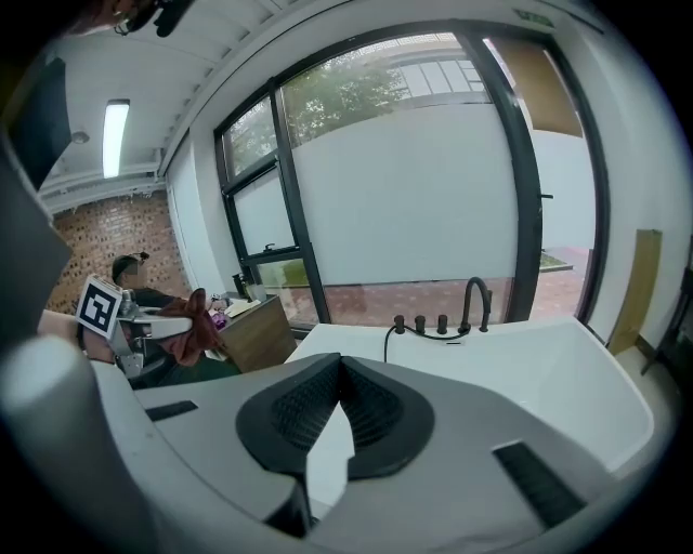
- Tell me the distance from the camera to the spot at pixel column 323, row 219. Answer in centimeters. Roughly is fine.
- Approx. 124 cm.
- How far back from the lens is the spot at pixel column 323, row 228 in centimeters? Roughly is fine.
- Approx. 127 cm.
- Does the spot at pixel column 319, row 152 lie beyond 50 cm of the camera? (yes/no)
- Yes.
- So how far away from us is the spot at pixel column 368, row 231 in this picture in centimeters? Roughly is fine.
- Approx. 115 cm.
